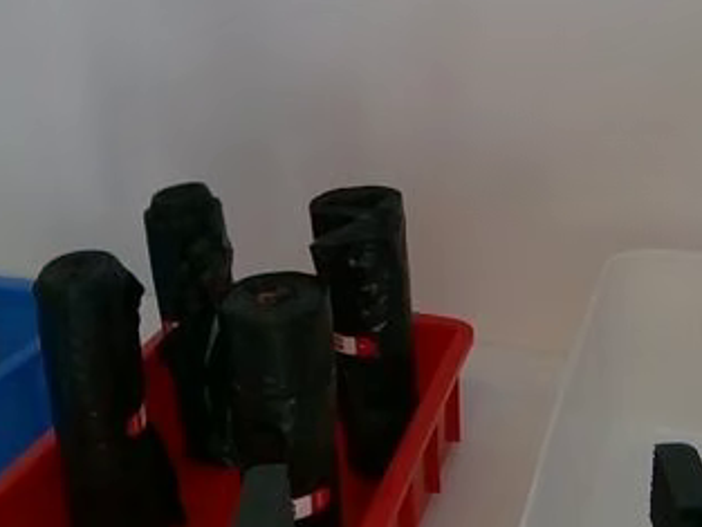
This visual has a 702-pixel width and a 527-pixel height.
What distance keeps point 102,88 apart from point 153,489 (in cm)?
33.6

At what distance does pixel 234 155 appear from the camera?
63.9 cm

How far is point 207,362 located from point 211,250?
0.213 feet

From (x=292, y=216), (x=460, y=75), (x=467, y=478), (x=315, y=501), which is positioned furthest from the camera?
(x=292, y=216)

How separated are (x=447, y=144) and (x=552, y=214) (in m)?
0.082

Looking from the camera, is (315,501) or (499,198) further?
(499,198)

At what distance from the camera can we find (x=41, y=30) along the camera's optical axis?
25.71 inches

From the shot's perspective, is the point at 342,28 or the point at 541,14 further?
the point at 342,28

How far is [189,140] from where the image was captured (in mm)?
647

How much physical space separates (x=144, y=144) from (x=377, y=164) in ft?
0.598

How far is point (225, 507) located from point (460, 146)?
0.260 m

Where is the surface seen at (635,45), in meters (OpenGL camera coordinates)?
(0.166, 0.127, -0.496)

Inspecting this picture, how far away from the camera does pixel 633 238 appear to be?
0.551 meters

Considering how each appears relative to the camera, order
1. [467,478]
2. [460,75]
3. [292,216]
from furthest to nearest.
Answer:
[292,216] > [460,75] > [467,478]

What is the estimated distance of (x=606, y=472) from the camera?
472 millimetres

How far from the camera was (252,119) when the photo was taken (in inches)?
24.40

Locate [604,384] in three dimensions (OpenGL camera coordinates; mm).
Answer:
(138, -66, -473)

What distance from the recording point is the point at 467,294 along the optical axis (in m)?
0.618

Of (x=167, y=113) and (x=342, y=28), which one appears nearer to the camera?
(x=342, y=28)

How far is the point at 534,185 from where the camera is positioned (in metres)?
0.560

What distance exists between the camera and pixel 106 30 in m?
0.632

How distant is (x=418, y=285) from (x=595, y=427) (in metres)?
0.202

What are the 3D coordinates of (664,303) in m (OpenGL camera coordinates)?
(0.177, -0.023, -0.485)
